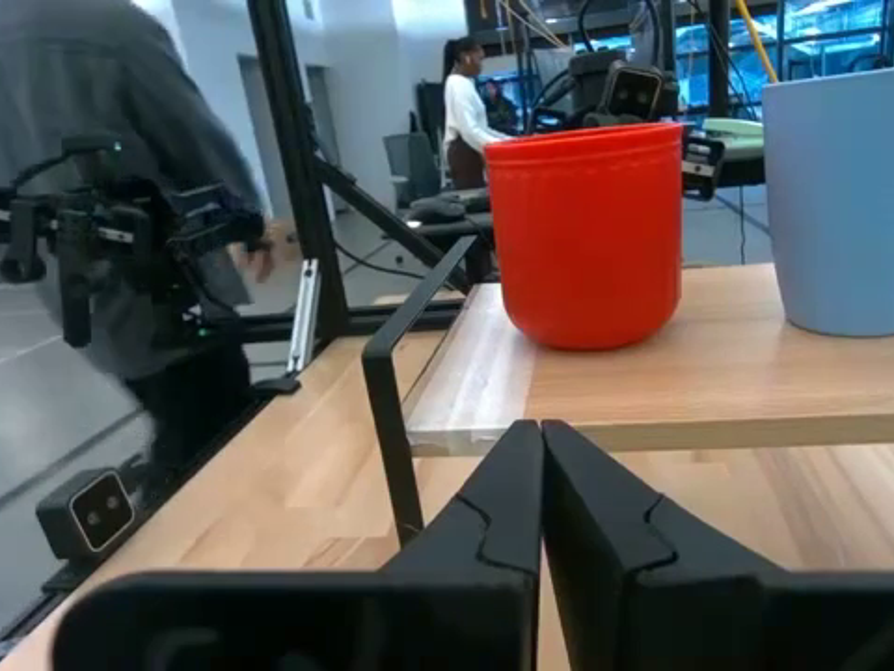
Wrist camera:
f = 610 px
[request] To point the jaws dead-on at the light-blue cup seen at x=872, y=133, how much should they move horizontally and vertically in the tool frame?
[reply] 123 millimetres right and 50 millimetres up
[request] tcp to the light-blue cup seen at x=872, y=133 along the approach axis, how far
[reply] 126 millimetres
